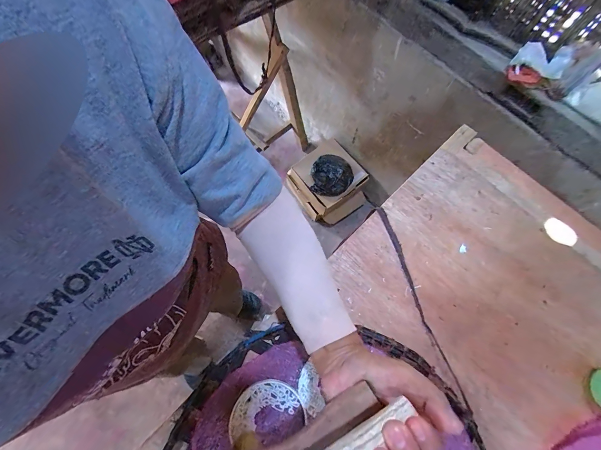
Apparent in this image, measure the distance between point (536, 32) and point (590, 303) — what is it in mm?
578

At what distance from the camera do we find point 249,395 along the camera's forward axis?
0.325 m

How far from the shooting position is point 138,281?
0.246m

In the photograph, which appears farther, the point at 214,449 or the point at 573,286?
the point at 573,286

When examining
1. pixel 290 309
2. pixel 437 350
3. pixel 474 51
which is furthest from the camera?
pixel 474 51

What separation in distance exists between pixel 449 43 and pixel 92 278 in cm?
86.4

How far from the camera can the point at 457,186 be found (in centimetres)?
43.2

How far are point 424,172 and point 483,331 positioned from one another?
246 millimetres

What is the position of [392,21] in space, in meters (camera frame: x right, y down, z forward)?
(0.241, -0.534, 0.718)

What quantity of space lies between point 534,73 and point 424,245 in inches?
20.20

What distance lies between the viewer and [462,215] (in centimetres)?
42.1

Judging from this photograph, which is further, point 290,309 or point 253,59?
point 253,59

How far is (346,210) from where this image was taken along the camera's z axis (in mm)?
1407

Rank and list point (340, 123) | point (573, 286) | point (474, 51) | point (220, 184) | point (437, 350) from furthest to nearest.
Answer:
point (340, 123) → point (474, 51) → point (573, 286) → point (437, 350) → point (220, 184)

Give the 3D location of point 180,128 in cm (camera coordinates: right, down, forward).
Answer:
(-9.4, -7.6, 21.4)

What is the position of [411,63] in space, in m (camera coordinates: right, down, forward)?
(0.322, -0.467, 0.792)

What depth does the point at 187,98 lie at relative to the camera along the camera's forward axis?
208mm

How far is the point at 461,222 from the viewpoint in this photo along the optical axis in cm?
41.7

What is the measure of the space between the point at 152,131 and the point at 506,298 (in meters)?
0.473

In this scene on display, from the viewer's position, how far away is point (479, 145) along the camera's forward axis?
46.6 centimetres

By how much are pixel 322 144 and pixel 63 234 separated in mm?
1263

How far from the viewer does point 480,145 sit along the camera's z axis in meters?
0.465

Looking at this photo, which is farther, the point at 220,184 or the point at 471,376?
the point at 471,376
